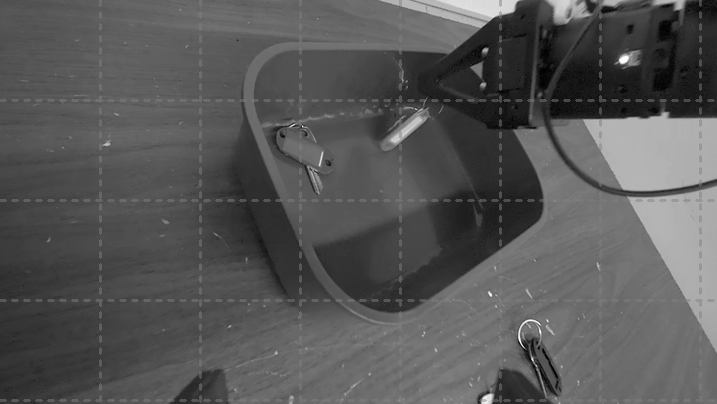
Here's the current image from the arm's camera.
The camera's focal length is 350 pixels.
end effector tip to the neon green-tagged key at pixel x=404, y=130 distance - 0.242m
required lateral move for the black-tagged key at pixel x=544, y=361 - right
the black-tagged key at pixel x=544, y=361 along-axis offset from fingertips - 0.145m
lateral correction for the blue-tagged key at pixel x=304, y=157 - left
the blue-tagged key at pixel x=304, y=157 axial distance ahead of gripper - 0.176m
